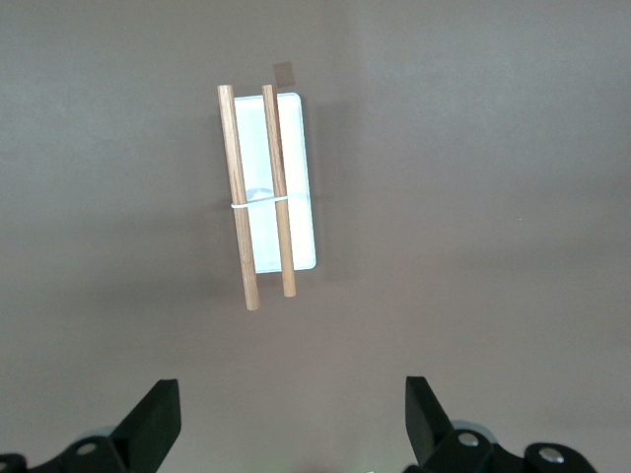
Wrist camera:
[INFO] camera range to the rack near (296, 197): 52.8 cm
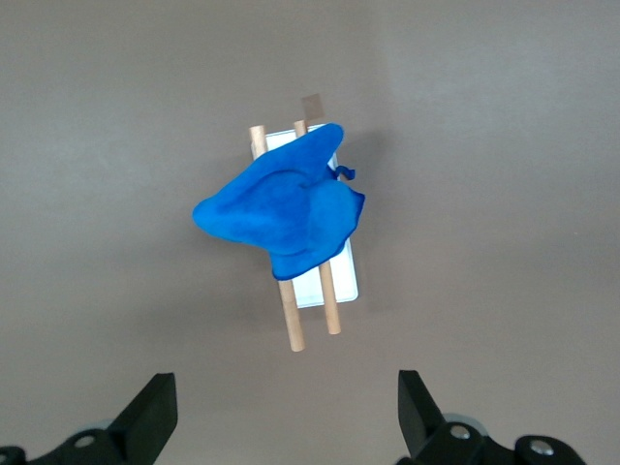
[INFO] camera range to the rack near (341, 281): 51.9 cm
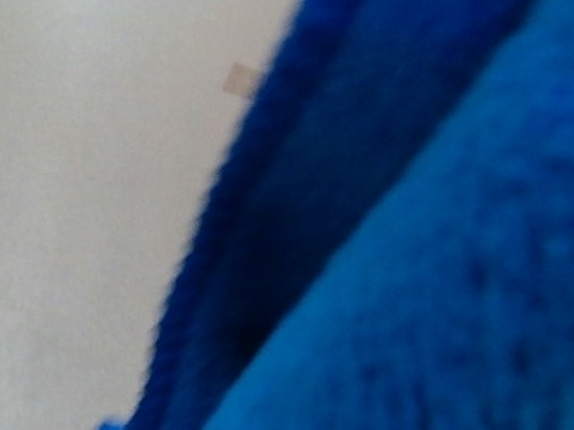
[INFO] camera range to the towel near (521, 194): 7.5 cm
